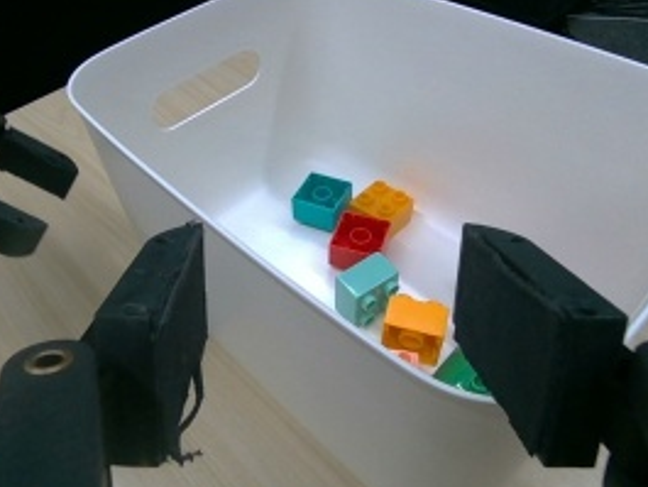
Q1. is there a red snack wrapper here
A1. no

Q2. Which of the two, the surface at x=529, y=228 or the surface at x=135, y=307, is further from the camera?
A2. the surface at x=529, y=228

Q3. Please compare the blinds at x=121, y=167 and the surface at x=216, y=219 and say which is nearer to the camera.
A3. No blinds in view, so I can't say.

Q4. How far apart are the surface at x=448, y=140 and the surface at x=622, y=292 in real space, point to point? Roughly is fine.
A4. 124mm

